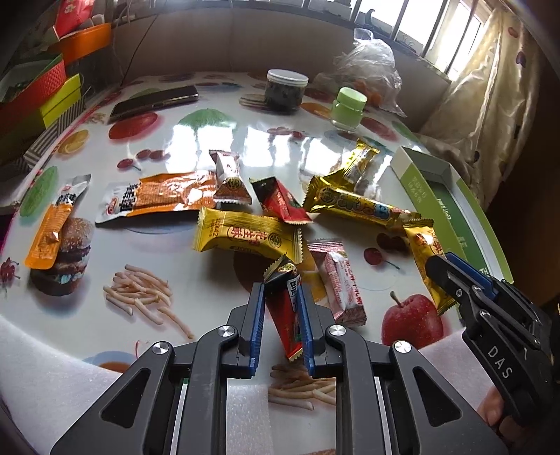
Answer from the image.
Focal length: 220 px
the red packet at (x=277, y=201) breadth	2.7 centimeters
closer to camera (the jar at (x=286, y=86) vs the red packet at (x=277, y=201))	the red packet
